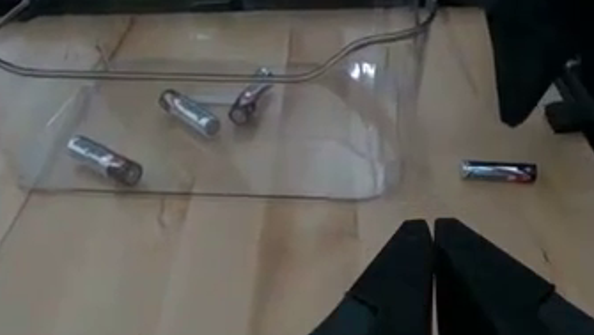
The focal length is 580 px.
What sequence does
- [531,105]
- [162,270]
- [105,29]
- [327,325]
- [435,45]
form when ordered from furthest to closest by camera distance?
[105,29] > [435,45] > [531,105] > [162,270] > [327,325]

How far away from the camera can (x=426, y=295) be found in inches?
2.85

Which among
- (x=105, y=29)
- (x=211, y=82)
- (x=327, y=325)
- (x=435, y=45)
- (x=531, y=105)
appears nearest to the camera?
(x=327, y=325)

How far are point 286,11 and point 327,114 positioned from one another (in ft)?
0.834

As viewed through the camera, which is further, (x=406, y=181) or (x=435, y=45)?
(x=435, y=45)

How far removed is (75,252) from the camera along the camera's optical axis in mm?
309

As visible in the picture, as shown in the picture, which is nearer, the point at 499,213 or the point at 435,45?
the point at 499,213

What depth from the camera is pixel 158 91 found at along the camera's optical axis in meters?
0.278

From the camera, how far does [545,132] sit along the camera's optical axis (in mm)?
357

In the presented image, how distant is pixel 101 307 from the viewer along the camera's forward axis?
28.0cm

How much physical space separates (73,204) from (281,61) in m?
0.186

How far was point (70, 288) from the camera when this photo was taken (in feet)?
0.952

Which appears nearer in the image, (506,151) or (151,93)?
(151,93)

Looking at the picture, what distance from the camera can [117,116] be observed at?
294mm

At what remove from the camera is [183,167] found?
32.1cm

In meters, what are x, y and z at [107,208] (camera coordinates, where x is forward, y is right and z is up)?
(0.333, -0.103, -0.022)

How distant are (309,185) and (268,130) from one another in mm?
46

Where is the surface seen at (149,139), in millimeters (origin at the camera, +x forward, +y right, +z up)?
(305, -74, 15)

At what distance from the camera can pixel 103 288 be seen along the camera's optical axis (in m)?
0.289

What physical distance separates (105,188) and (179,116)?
8.1 centimetres

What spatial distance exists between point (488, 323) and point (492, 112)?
33.3 centimetres

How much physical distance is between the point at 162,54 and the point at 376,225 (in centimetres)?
24.9

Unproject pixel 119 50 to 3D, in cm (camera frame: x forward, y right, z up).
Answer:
(47.2, -13.9, 9.3)
